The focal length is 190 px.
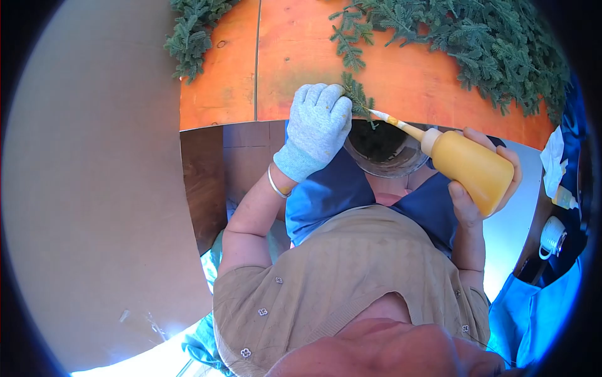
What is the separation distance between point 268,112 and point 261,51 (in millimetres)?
116

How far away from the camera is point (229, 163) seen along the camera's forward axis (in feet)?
2.97

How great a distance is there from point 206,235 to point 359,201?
0.59 m

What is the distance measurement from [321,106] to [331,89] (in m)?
0.03

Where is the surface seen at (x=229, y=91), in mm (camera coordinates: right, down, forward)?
(-123, -167, 304)

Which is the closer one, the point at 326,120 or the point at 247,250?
the point at 326,120

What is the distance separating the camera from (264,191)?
313mm

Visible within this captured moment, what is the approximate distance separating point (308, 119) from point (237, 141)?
73.2 cm

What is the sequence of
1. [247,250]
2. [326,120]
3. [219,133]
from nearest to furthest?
1. [326,120]
2. [247,250]
3. [219,133]

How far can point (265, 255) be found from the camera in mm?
322

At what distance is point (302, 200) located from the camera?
1.464 ft

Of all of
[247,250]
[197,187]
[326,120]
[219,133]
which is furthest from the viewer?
[219,133]

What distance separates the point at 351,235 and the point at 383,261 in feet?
0.25

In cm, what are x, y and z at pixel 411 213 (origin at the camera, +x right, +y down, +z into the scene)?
(25.7, 6.5, 38.2)

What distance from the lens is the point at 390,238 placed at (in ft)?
0.89

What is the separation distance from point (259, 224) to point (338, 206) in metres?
0.18

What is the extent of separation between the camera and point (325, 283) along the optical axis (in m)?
0.22

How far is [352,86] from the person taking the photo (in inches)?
9.57

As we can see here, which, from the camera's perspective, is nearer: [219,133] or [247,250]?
[247,250]

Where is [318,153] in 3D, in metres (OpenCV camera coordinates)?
(0.026, -0.040, 0.245)

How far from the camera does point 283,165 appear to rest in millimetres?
276

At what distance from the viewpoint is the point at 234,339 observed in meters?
0.15
